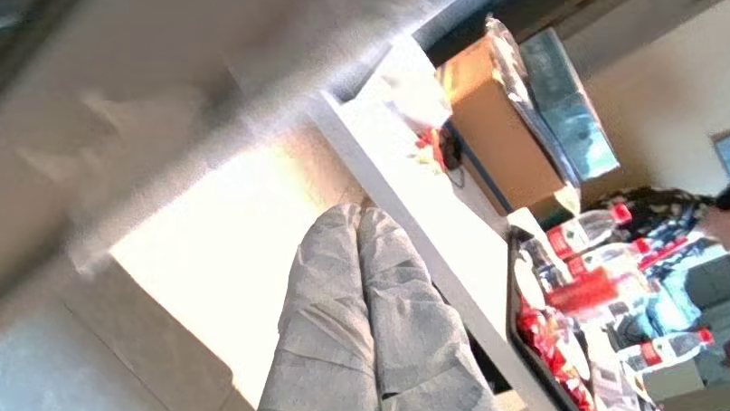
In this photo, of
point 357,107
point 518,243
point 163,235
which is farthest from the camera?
point 163,235

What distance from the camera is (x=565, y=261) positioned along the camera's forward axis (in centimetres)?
125.4

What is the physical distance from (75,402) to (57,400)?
0.041 metres

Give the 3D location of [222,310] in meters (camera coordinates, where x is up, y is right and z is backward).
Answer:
(-0.309, -0.420, -1.697)

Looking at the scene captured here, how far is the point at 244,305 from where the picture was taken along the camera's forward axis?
1.777m

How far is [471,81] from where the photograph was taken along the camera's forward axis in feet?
3.778

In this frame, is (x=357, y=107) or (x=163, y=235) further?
(x=163, y=235)

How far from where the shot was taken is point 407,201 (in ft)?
2.975

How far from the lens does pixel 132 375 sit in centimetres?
133.5

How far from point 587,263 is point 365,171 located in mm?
622

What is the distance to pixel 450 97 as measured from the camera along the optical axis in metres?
1.166

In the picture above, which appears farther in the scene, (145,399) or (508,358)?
(145,399)

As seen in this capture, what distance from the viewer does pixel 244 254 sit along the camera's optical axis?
1916 millimetres

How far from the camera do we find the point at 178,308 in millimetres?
1570

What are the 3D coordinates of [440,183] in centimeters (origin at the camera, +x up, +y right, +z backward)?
(3.6, 12.9, -106.3)

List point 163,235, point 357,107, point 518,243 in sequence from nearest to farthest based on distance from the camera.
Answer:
point 357,107 → point 518,243 → point 163,235

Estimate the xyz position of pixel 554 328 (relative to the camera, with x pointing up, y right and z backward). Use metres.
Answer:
(-0.233, 0.354, -1.129)

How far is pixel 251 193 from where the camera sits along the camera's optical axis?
7.019 ft

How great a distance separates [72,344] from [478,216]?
0.933 meters

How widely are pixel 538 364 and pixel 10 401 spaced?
101.2 cm

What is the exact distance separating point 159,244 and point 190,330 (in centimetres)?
27.4

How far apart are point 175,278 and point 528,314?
1004 millimetres
